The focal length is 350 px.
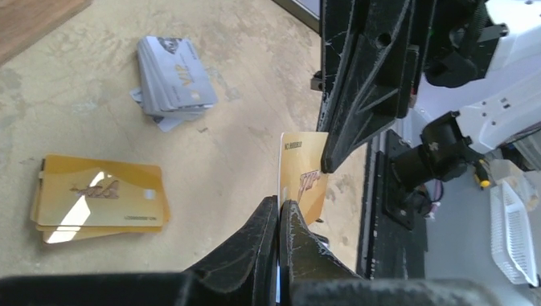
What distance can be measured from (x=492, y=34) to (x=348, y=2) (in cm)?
17.6

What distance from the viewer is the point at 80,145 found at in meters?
0.306

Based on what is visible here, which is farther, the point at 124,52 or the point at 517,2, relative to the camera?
the point at 124,52

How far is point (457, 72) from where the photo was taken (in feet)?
0.978

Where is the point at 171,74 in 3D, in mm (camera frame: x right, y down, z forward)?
(-102, -82, 366)

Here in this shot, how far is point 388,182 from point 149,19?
1.389 feet

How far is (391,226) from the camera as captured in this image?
520mm

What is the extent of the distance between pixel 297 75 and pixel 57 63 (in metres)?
0.334

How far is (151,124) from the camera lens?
0.357 m

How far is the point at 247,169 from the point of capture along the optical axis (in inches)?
16.07

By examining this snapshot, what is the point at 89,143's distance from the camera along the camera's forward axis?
312 millimetres

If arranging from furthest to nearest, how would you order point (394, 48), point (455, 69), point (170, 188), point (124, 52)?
point (124, 52)
point (170, 188)
point (455, 69)
point (394, 48)

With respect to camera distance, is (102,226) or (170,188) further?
(170,188)

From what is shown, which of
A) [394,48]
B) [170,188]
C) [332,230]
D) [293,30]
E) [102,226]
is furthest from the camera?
[293,30]

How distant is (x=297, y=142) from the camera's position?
6.42 inches

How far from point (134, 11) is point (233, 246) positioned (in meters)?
0.400

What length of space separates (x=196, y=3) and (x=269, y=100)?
0.556ft

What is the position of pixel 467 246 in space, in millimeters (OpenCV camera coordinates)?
(383, 183, 640)

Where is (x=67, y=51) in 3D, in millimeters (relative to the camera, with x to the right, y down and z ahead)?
(-191, -96, 338)

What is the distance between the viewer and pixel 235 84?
45.9 centimetres

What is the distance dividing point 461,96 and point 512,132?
1.173 feet

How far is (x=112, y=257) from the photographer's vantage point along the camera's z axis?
0.282 metres

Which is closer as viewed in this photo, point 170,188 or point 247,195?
point 170,188
